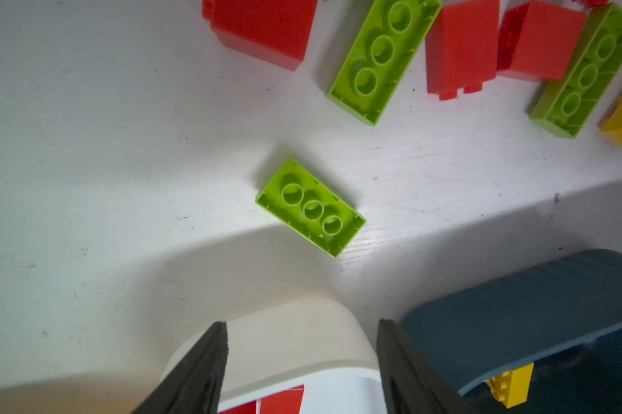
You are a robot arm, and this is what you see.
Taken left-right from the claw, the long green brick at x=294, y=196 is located 0.5 cm left.
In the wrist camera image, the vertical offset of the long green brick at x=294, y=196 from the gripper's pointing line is 2.5 cm up.
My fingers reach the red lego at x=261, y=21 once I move 1.6 cm left, 10.4 cm up and 5.3 cm forward.
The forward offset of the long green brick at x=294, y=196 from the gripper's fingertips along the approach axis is 6.7 cm.
